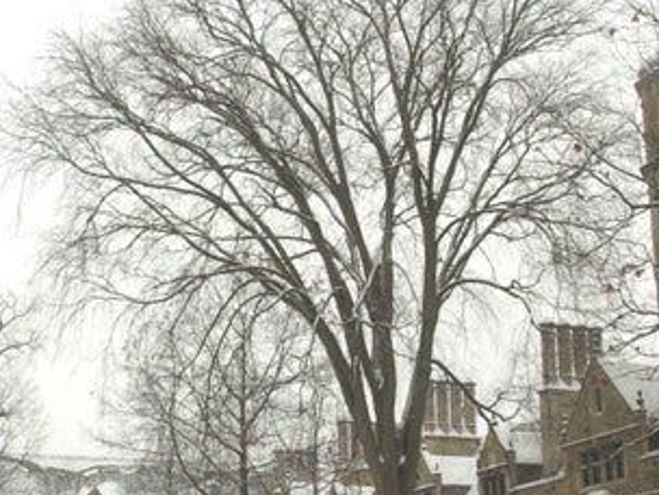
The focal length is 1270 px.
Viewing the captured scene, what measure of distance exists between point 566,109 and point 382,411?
6.89 metres

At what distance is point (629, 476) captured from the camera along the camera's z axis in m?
40.0

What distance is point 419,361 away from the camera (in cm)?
2515

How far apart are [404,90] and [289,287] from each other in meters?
4.63

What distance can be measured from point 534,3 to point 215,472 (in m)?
22.0

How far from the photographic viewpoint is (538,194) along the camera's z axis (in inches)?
999

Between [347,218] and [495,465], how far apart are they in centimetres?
2456

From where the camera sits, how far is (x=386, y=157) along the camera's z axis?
2582 centimetres

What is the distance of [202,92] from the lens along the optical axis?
25.8m

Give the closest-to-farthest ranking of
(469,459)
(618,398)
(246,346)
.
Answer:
1. (246,346)
2. (618,398)
3. (469,459)

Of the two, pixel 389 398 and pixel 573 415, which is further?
pixel 573 415

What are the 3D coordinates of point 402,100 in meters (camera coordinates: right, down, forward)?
(1.43, -2.89, 25.57)

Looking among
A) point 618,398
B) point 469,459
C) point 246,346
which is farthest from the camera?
point 469,459

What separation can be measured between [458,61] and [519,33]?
1.32 metres

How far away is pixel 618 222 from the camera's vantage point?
23217 millimetres

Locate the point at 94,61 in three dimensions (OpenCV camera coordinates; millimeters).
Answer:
(-4701, -3694, 25503)

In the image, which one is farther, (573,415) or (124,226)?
(573,415)

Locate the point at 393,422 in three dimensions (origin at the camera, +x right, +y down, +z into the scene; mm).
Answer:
(1273, 3482, 25322)

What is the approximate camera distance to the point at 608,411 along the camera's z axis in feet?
136

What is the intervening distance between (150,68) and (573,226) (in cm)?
893

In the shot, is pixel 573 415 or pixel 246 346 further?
pixel 573 415

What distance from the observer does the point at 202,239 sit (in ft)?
86.3

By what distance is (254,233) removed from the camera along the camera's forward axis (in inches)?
1013
